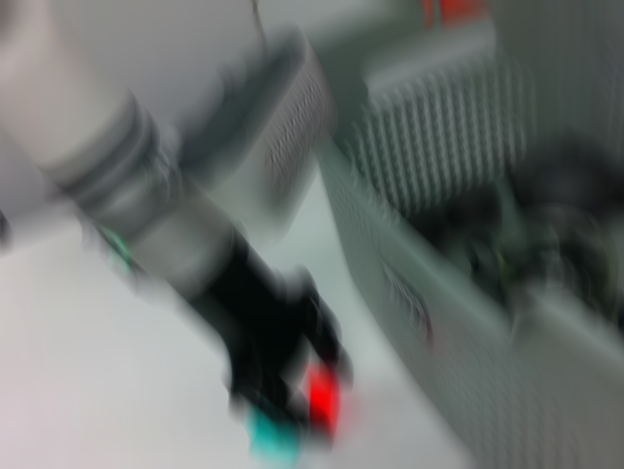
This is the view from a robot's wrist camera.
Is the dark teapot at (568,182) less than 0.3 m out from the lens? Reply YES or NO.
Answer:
NO.
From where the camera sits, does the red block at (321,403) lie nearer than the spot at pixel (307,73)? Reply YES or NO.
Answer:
NO.
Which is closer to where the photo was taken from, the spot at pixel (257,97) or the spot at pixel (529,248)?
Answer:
The spot at pixel (257,97).
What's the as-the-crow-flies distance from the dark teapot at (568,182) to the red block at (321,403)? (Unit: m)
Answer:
0.251 m.
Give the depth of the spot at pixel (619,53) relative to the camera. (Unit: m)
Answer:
0.476 m.
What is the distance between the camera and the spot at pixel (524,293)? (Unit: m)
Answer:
0.419 m.
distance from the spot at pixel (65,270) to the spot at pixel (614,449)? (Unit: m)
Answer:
0.537 m.
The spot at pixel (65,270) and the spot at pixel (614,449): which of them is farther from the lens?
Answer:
The spot at pixel (65,270).
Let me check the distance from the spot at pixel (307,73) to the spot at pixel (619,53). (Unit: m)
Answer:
0.291 m.
